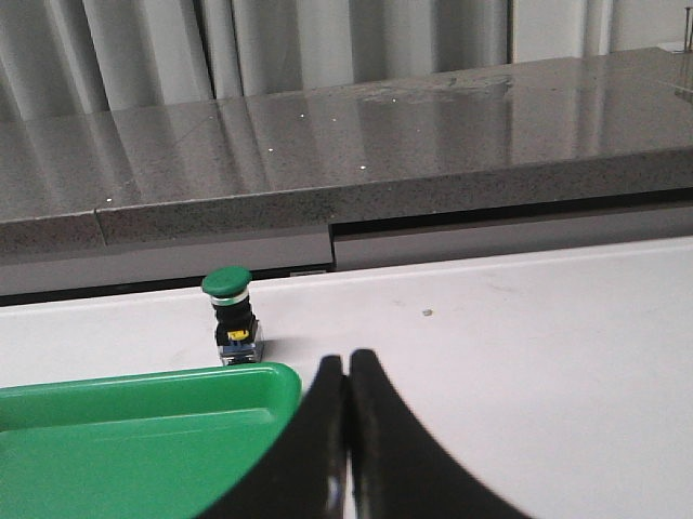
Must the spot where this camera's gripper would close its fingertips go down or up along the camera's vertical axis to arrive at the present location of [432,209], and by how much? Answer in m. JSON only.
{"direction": "up", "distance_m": 0.069}

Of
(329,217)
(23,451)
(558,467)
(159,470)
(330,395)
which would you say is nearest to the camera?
(330,395)

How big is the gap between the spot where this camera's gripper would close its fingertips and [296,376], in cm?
27.1

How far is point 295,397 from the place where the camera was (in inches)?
14.35

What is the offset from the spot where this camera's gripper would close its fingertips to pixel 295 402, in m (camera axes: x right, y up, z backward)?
(-0.035, -0.073, -0.244)

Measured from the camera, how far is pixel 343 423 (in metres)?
0.085

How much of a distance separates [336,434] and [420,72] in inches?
41.58

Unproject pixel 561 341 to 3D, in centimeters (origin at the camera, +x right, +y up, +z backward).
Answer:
(17.1, -7.4, -42.0)

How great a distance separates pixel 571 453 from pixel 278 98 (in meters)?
0.821

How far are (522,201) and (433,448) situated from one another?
47.7 centimetres

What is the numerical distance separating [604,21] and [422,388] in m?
0.932

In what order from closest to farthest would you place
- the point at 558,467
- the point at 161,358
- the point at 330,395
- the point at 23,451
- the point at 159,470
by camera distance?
1. the point at 330,395
2. the point at 558,467
3. the point at 159,470
4. the point at 23,451
5. the point at 161,358

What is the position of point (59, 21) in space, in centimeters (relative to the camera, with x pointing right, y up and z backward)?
(-52.7, 42.0, -99.8)

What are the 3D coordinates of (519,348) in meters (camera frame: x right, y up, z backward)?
(0.137, -0.079, -0.417)

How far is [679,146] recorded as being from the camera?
0.503 metres

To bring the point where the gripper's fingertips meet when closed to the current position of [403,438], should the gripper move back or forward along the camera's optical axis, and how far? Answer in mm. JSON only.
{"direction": "back", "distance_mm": 38}

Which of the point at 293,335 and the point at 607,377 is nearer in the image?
the point at 607,377

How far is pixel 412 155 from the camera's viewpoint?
1.905ft

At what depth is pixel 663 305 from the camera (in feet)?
1.473

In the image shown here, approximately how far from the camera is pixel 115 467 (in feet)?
1.156

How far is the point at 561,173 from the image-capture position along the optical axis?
0.507 metres

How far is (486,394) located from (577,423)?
59mm

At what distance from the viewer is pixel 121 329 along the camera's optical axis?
0.507 metres

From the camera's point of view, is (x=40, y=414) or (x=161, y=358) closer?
(x=40, y=414)

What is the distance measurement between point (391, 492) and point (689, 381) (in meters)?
0.385

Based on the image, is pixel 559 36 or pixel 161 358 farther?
pixel 559 36

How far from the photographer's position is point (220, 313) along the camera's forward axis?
0.407 m
